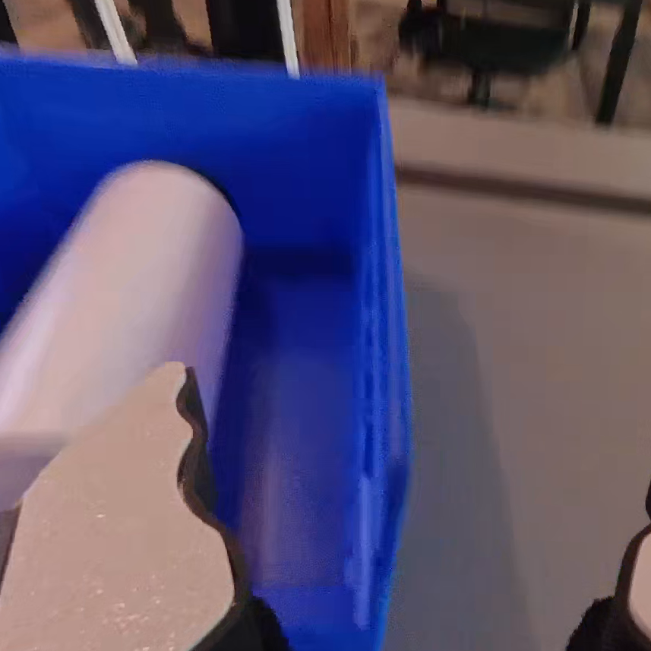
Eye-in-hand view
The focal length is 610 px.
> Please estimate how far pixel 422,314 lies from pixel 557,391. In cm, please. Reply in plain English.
Between pixel 422,314 and pixel 557,391, the distance is 9.1 cm.
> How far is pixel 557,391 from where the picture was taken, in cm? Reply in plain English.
Along the camera's viewing axis, pixel 557,391 is 29.1 cm out.
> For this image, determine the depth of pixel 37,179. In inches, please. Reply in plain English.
Pixel 37,179 lies at roughly 15.3 in from the camera.
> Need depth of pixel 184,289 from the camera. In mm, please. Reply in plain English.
From the lens, pixel 184,289 is about 269 mm away.
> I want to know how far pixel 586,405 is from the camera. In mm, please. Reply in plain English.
The estimated depth of pixel 586,405 from the camera is 283 mm.
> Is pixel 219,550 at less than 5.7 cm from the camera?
No.
